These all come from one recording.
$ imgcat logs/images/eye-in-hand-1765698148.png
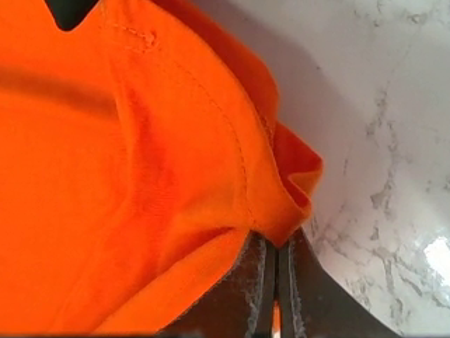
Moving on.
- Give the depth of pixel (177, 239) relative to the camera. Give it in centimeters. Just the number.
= 22.0
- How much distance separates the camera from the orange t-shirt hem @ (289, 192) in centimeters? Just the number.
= 14.9
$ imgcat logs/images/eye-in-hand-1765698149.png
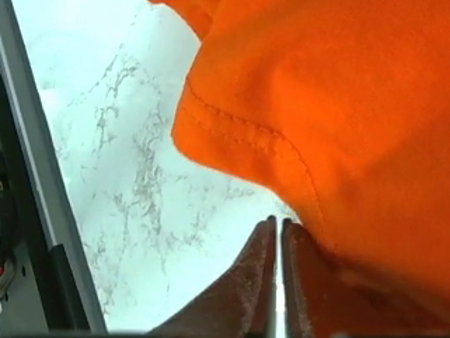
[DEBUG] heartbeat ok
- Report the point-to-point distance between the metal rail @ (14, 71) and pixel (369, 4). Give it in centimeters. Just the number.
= 28.6
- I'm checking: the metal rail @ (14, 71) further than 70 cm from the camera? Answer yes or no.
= No.
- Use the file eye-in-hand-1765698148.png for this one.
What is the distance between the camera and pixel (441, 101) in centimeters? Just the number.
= 16.6
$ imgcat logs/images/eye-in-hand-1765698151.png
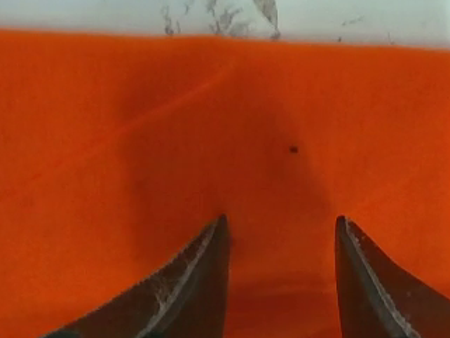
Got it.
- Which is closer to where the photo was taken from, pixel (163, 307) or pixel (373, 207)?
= pixel (163, 307)
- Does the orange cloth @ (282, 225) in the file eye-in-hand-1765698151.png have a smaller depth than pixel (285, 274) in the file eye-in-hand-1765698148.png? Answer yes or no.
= No.
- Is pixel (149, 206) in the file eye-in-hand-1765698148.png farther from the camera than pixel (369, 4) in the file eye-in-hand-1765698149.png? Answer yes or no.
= Yes.
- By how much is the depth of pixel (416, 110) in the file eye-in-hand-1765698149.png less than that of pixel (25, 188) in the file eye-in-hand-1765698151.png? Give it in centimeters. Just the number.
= 4.0
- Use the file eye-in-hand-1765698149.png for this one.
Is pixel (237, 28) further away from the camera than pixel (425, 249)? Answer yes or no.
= Yes.
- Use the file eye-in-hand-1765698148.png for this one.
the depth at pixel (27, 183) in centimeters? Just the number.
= 31.8
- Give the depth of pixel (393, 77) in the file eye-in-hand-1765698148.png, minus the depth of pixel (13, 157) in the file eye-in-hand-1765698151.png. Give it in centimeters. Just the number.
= 3.5
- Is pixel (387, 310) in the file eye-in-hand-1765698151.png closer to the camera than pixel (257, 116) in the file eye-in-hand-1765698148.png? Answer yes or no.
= Yes.
